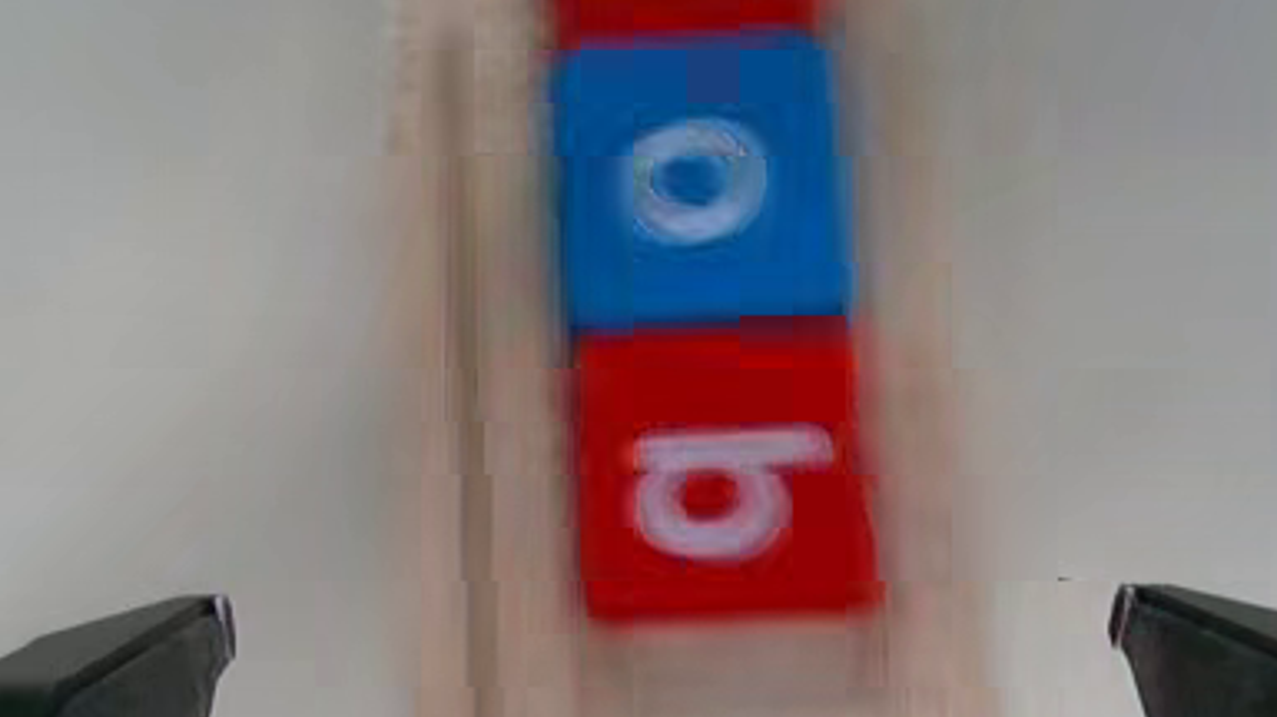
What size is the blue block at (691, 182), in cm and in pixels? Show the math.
Real size ≈ 2.9 cm
Endpoints: (557, 192), (842, 171)
Size in the image = √((842 - 557)² + (192 - 171)²) = 286 px
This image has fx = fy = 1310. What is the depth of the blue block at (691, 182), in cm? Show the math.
Depth = focal length × real size / size in the image = 1310 × 2.9 / 286 = 13.3 cm
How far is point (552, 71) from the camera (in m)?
0.15
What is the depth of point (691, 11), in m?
0.14
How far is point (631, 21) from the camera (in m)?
0.14
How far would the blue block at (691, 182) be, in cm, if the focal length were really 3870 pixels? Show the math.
Depth = focal length × real size / size in the image = 3870 × 2.9 / 286 = 39.2 cm
